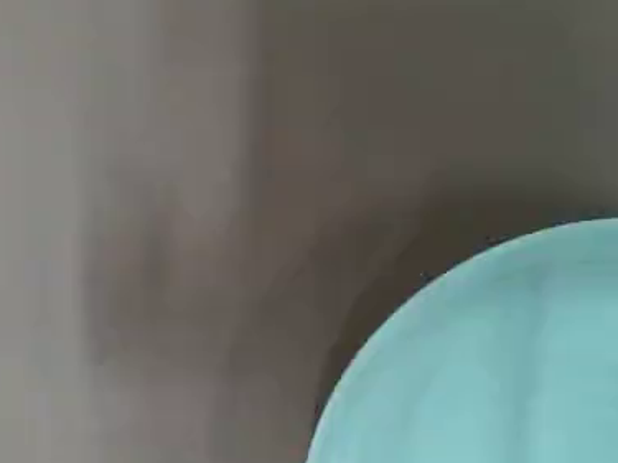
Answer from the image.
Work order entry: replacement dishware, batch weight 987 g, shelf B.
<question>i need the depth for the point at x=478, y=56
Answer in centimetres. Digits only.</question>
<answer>21.8</answer>
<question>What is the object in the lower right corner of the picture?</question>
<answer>A round teal object, probably a plate</answer>
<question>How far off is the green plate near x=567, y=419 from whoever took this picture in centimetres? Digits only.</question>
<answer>23.5</answer>
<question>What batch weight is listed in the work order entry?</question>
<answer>The listed batch weight is 987 g.</answer>
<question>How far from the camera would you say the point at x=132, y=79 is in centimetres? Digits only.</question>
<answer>21.1</answer>
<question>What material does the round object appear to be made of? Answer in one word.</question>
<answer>Plastic</answer>
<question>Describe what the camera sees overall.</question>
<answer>A smooth, round, light teal object, possibly a plate or a lid, is partly in view and cut off by the frame. It rests on or above a plain grey-brown surface with soft, blurry shadows. Nothing else can be made out clearly.</answer>
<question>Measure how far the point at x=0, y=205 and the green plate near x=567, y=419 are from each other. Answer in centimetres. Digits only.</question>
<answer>21.6</answer>
